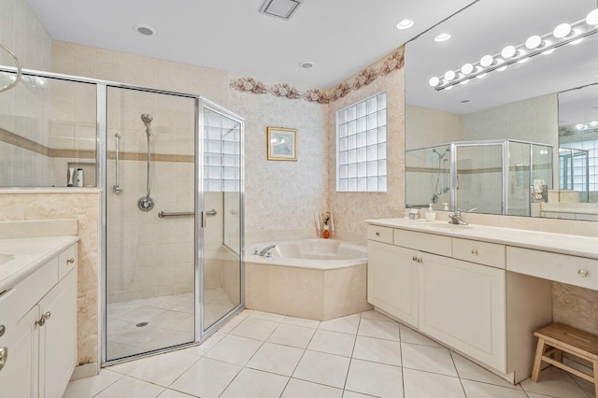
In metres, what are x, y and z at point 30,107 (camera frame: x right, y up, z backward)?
(-1.91, 0.65, -1.95)

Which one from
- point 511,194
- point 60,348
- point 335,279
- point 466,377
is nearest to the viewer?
point 60,348

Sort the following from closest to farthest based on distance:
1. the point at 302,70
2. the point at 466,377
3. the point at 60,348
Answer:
the point at 60,348
the point at 466,377
the point at 302,70

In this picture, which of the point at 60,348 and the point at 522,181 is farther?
the point at 522,181

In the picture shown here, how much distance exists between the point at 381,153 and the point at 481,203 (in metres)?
1.16

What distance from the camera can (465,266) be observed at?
1.70 metres

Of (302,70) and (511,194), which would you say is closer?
(511,194)

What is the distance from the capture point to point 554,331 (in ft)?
5.27

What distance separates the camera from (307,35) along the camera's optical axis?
96.9 inches

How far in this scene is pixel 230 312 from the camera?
245 cm

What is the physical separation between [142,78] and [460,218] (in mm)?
3295

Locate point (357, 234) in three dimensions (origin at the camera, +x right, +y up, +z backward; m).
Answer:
(0.70, -0.43, -3.29)

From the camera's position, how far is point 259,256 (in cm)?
274

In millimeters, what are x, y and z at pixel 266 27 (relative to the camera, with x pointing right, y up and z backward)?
(-276, 1468, -2344)

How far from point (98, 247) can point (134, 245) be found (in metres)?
0.61

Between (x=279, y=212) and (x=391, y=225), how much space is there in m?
1.61

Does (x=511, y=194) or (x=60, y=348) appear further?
(x=511, y=194)

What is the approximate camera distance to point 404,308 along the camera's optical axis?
7.01 feet

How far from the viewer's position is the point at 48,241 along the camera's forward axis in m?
1.45

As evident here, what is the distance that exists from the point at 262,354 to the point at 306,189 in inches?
85.7

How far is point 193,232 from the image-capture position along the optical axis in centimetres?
211

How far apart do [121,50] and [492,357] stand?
3.91 m

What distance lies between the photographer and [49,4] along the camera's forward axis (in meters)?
2.05
